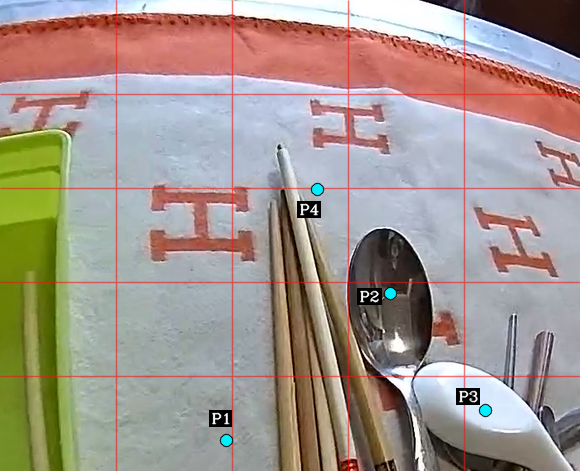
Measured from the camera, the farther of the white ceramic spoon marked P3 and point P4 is point P4.
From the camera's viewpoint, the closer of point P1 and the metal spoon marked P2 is point P1.
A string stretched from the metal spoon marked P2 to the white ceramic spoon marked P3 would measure 2.4 inches.
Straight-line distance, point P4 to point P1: 5.4 inches.
